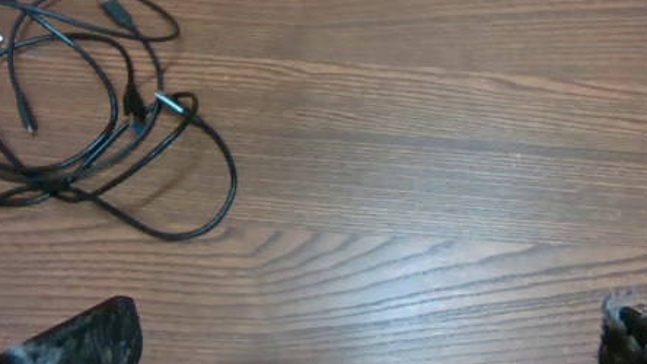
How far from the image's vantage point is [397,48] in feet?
1.460

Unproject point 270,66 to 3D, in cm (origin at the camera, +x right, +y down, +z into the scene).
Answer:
(-4.8, -10.8, 44.3)

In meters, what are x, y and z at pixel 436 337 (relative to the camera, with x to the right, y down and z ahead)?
(0.087, 0.118, 0.359)

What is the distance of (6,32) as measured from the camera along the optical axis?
1.525 ft

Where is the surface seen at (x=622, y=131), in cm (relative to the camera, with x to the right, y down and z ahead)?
(27.8, -4.6, 40.8)

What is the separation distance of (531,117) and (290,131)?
0.721ft

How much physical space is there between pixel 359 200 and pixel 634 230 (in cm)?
23.7

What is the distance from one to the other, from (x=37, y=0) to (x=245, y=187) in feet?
0.921

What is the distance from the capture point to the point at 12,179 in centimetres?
41.3

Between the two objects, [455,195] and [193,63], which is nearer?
[455,195]

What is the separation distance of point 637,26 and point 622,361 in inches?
19.31

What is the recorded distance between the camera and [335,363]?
357 millimetres

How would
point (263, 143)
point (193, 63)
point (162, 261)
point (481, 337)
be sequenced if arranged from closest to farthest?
1. point (481, 337)
2. point (162, 261)
3. point (263, 143)
4. point (193, 63)

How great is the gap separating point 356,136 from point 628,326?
1.123 feet

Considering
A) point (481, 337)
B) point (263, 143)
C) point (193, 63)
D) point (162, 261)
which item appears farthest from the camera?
point (193, 63)

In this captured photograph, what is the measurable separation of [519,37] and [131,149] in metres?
0.374

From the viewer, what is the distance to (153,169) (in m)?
0.413

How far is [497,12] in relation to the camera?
45.7 cm

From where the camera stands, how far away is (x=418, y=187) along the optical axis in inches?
15.69

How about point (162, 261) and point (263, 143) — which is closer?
point (162, 261)

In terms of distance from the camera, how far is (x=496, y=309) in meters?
0.363

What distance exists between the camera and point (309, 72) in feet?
1.443

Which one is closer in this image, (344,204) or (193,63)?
(344,204)
